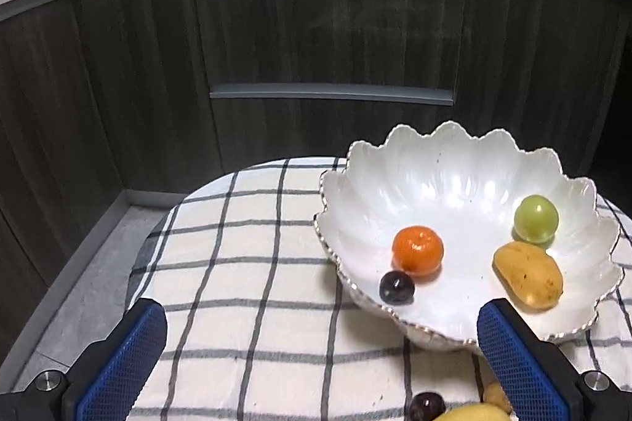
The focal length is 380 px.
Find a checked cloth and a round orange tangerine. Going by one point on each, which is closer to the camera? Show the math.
Checked cloth: at (266, 349), depth ≈ 27.9 cm
Round orange tangerine: at (416, 248), depth ≈ 30.9 cm
Compare the depths: 27.9 < 30.9
Closer to the camera: checked cloth
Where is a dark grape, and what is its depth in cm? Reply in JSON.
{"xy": [426, 407], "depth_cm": 21.4}
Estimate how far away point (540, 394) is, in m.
0.066
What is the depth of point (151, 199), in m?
1.138
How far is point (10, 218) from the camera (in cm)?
65.3
